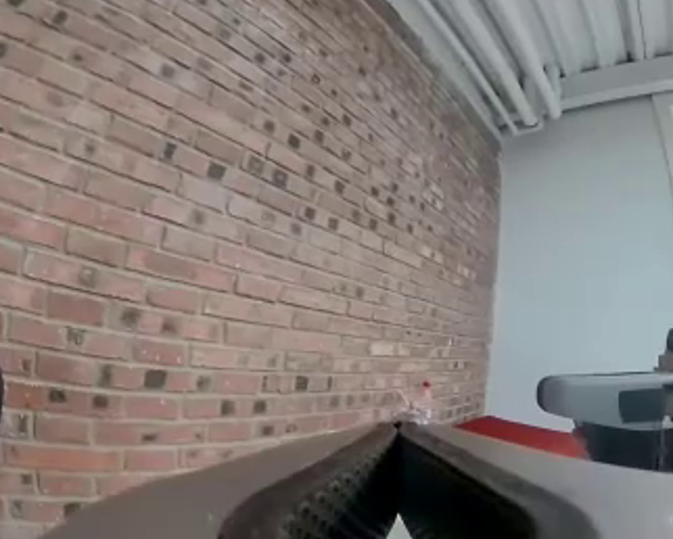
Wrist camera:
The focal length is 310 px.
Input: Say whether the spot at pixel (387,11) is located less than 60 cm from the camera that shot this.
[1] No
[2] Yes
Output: [1] No
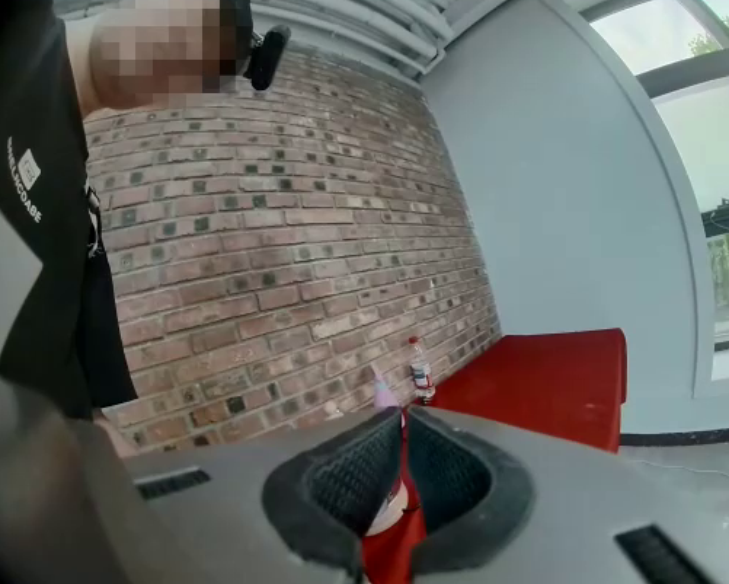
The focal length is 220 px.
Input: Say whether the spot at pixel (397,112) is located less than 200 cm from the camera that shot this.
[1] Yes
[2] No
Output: [1] Yes
